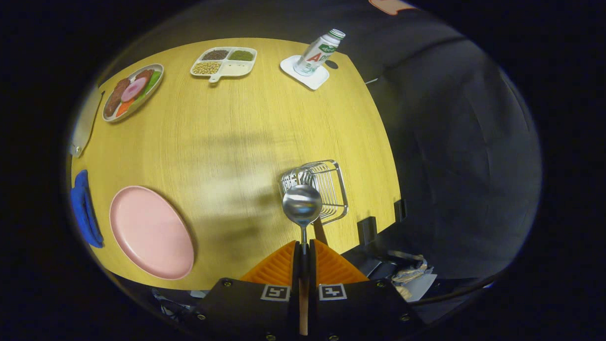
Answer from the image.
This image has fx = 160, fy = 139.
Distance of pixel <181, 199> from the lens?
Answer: Estimated at 229 mm.
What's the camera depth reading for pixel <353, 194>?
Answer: Depth: 398 mm.
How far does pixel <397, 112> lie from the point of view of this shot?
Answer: It's roughly 659 mm from the lens.
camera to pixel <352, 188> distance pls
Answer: 400 mm from the camera.
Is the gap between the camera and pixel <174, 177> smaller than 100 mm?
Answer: no
